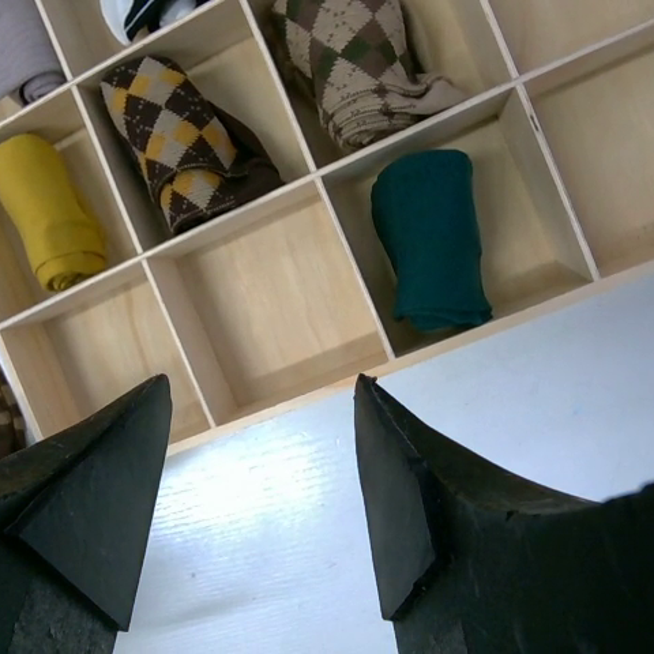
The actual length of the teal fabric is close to 0.092 metres.
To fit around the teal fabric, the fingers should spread 0.050 metres.
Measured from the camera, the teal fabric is 0.276 metres away.
